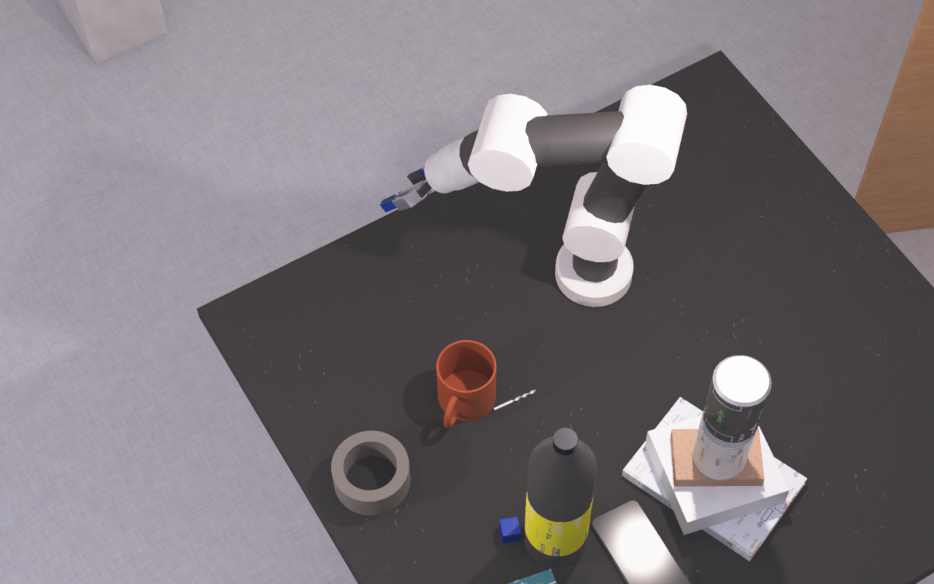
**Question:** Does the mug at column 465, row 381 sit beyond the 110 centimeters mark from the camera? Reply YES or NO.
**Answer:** YES

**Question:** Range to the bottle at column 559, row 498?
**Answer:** approx. 198 centimeters

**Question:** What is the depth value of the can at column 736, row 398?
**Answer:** approx. 196 centimeters

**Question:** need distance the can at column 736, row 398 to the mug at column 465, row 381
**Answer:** approx. 50 centimeters

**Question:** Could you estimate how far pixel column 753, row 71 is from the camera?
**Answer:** approx. 354 centimeters

